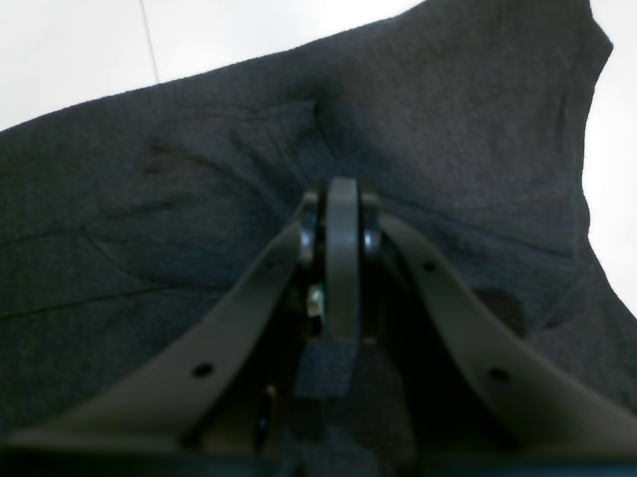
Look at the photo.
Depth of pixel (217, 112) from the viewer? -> approximately 17 cm
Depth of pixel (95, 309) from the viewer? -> approximately 19 cm
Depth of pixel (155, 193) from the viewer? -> approximately 18 cm
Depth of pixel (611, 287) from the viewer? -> approximately 16 cm
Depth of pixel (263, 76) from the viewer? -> approximately 17 cm
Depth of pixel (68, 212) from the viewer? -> approximately 19 cm
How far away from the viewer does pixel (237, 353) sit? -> approximately 6 cm
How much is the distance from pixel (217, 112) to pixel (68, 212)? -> approximately 9 cm
